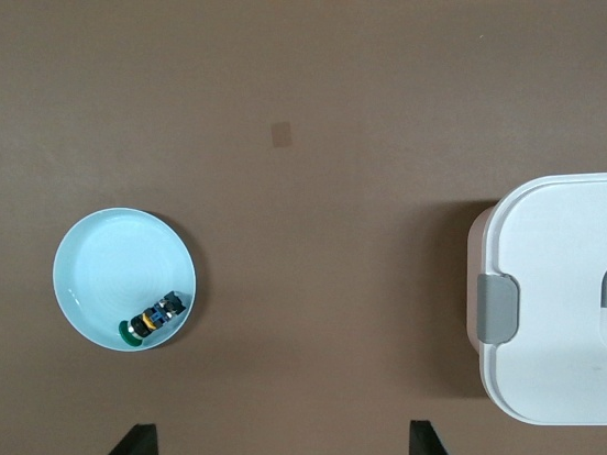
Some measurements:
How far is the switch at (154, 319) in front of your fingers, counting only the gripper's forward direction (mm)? 359 millimetres
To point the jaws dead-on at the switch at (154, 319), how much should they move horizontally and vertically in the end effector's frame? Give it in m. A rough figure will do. 0.19 metres left, 0.03 metres down
